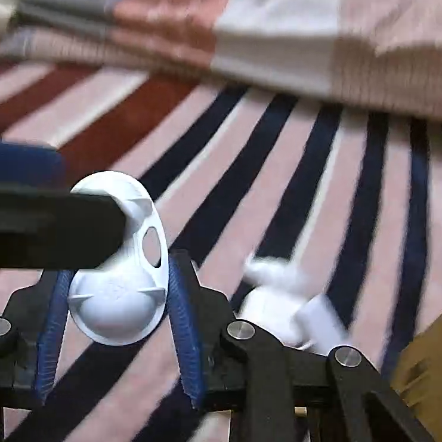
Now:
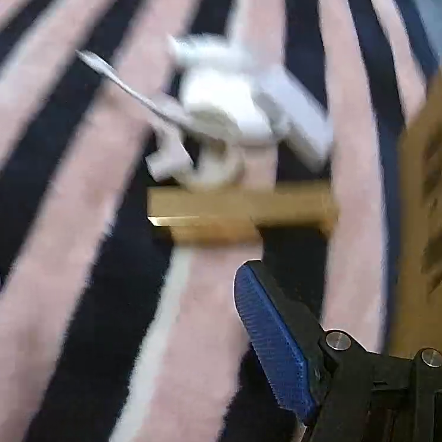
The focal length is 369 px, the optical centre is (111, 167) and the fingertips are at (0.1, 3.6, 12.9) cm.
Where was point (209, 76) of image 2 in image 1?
[265, 295]
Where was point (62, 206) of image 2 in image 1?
[141, 371]
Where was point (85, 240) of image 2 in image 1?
[151, 397]
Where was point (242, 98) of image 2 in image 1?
[284, 318]
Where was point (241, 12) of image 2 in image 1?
[311, 224]
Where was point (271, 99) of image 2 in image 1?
[305, 324]
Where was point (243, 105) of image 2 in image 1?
[282, 325]
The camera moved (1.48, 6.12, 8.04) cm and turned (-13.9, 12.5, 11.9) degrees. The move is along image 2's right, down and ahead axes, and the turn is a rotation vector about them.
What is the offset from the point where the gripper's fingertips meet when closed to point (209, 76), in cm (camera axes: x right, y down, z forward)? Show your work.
Match in image 1: (265, 295)
Lens distortion: too large to triangulate
Estimated depth ≈ 19.6 cm
Right of the camera ≈ 5.4 cm
Down from the camera ≈ -5.0 cm
From the fingertips = (right, down, depth) - fingertips = (5.4, -5.0, 19.6) - (0.1, 3.6, 12.9) = (5.3, -8.6, 6.7) cm
Is that point where the fingertips would close? no
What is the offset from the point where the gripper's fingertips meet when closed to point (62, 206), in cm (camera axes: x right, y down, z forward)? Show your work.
Match in image 1: (141, 371)
Lens distortion: too large to triangulate
Estimated depth ≈ 17.3 cm
Right of the camera = (x - centre x) × depth / focal length = (62 - 111) × 17.3 / 369 = -2.3 cm
Down from the camera = (y - centre y) × depth / focal length = (206 - 167) × 17.3 / 369 = 1.8 cm
From the fingertips = (right, down, depth) - fingertips = (-2.3, 1.8, 17.3) - (0.1, 3.6, 12.9) = (-2.4, -1.8, 4.4) cm
Is that point where the fingertips would close? no
